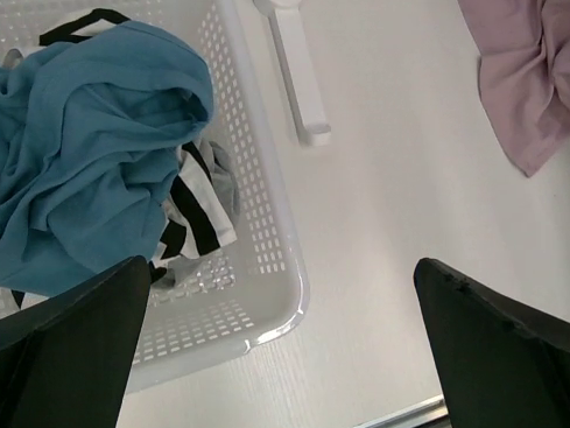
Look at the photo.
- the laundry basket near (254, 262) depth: 430 mm.
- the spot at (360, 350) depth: 492 mm.
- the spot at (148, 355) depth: 359 mm.
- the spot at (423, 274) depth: 143 mm.
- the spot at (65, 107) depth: 321 mm.
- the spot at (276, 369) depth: 466 mm.
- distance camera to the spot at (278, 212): 382 mm.
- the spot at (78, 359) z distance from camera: 98 mm.
